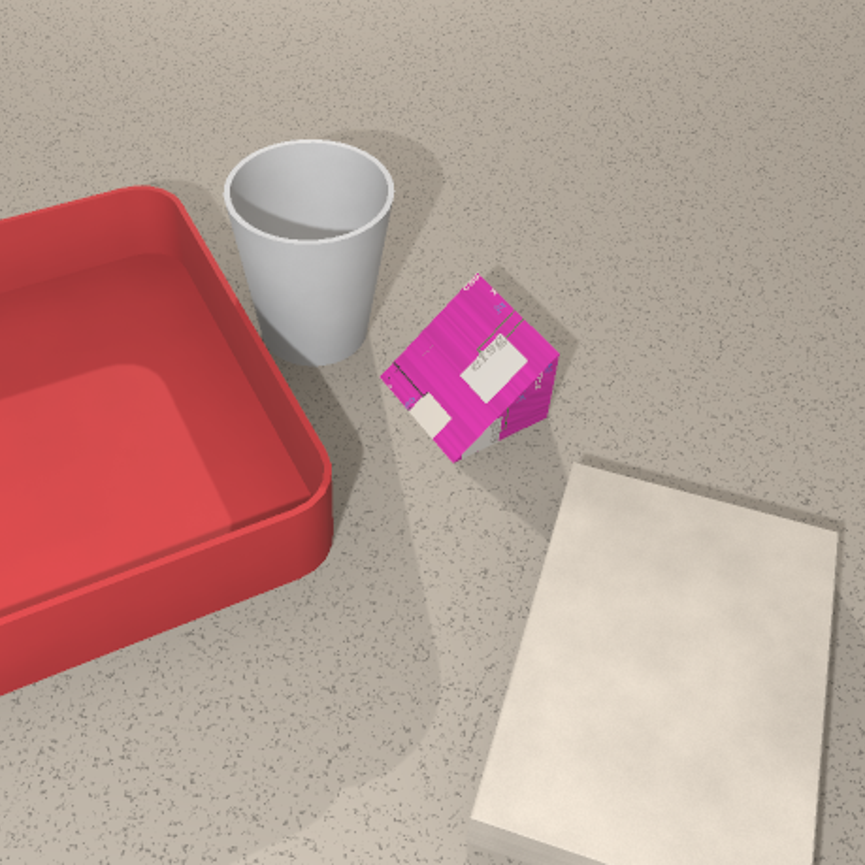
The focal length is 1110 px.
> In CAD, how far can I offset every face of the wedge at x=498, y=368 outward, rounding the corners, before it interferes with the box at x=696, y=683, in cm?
4.5
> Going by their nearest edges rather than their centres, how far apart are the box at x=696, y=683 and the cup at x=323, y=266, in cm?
14.0
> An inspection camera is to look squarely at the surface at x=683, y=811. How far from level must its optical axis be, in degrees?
90
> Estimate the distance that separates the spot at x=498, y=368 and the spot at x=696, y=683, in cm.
18.7
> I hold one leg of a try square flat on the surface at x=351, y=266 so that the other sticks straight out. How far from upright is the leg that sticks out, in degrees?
82
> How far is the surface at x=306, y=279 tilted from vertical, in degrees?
8
